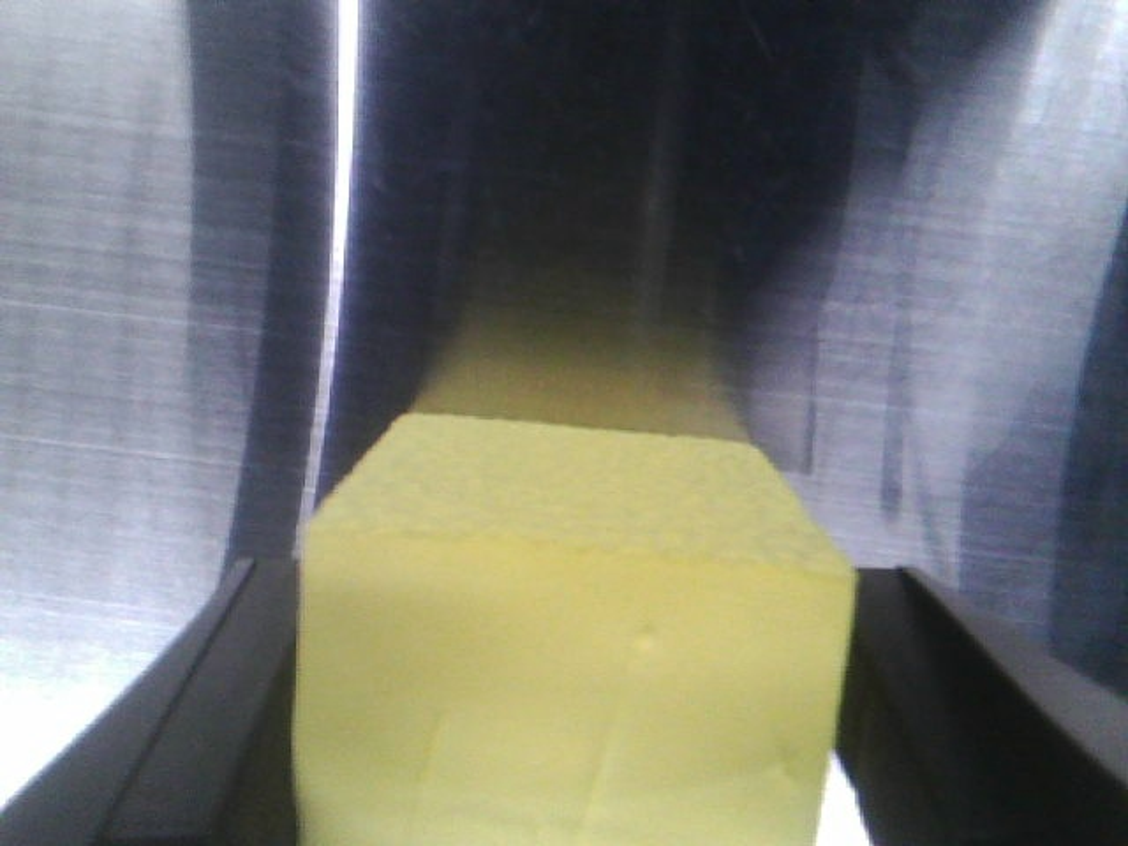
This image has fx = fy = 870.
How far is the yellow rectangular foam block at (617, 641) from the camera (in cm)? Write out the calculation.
Real size ≈ 5.2 cm
Opposite edges: (301, 626), (845, 652)
Apparent size = √((845 − 301)² + (652 − 626)²) = 545 px
Distance from the camera = focal length × real size / apparent size = 870 × 5.2 / 545 = 8.3 cm
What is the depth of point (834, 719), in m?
0.084
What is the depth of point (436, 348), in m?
0.143
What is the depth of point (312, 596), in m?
0.081
